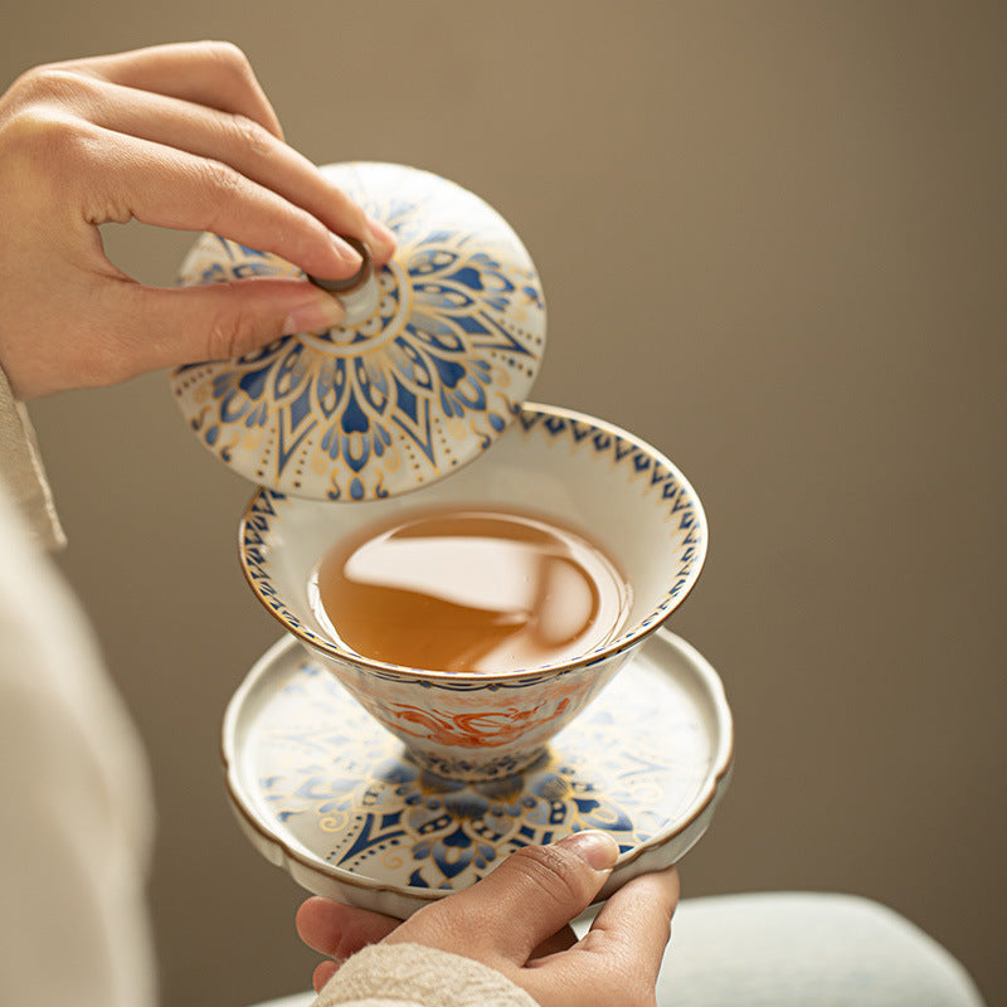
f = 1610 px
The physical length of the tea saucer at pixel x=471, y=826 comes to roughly 11.2 cm.
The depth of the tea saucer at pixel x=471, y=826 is 35.1 cm.
